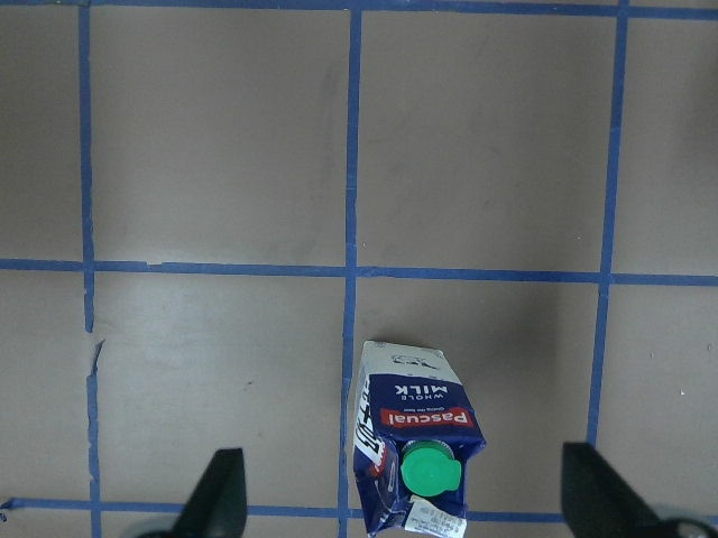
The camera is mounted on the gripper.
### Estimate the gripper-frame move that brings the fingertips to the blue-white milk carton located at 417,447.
0.020 m right; 0.062 m down; 0.141 m forward

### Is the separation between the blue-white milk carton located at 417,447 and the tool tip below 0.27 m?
Yep

